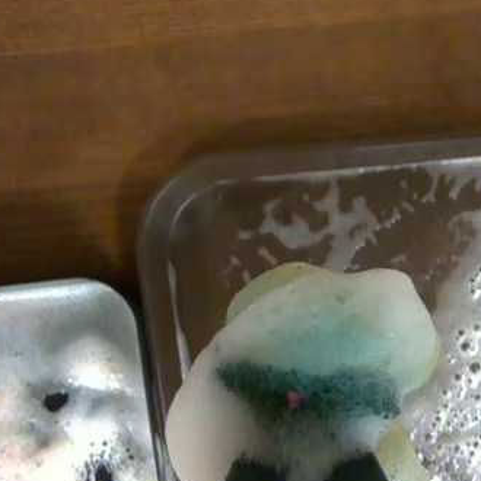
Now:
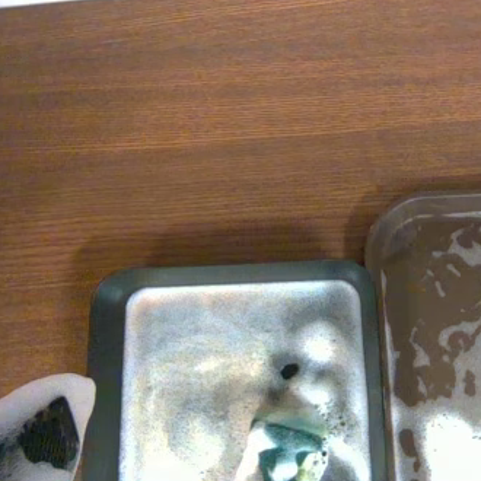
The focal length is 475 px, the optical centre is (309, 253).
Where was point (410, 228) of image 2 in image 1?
[206, 199]
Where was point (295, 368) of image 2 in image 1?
[62, 397]
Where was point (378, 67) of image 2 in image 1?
out of view
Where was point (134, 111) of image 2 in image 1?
out of view
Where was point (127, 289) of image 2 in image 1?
out of view
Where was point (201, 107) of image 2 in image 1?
out of view
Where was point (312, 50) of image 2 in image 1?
out of view
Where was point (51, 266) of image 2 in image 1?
out of view
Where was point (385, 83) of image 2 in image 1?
out of view
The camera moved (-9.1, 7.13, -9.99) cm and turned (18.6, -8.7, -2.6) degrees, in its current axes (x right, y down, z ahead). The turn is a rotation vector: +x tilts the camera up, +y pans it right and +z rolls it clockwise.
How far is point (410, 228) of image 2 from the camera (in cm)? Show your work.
Match in image 1: (206, 199)
Lens distortion: small
Corrected for the turn = (206, 199) rotated by (-18.6, 8.7, 2.6) degrees = (278, 352)
Parallax in x = 278 − 410 = -132 px
Pixels from centre = 278 − 309 = -31 px
Depth = (focal length × move right − pixels from centre × move ahead) ÷ parallax = (475 × (-9.1) − (-31) × (-9.99)) ÷ (-132) = (-4322.5 − 309.69) ÷ (-132) = -4632.19 ÷ (-132) = 35.1 cm
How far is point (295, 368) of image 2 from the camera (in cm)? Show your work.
Match in image 1: (62, 397)
Lens distortion: small
Corrected for the turn = (62, 397) rotated by (-18.6, 8.7, 2.6) degrees = (107, 561)
Parallax in y = 561 − 368 = 193 px
Pixels from centre = 561 − 253 = 308 px
Depth = (focal length × move down − pixels from centre × move ahead) ÷ parallax = (475 × 7.13 − 308 × (-9.99)) ÷ 193 = (3386.75 − (-3076.92)) ÷ 193 = 6463.67 ÷ 193 = 33.5 cm
